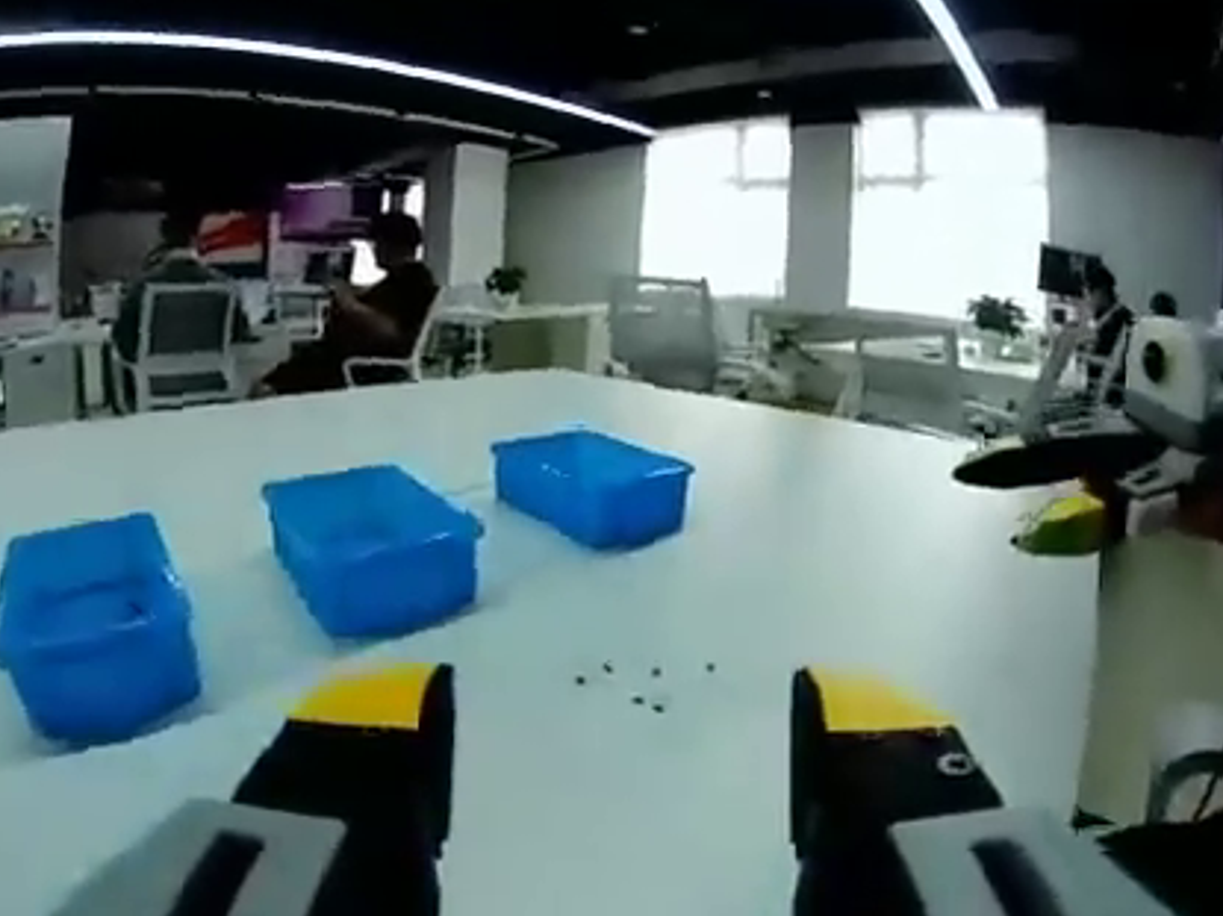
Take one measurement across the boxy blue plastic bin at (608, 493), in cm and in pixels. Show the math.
Real size ≈ 18.6 cm
Opposite edges: (493, 456), (683, 519)
Size in the image = √((683 - 493)² + (519 - 456)²) = 200 px
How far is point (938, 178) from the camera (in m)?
4.130
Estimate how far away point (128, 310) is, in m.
2.007
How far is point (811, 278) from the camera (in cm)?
487.1
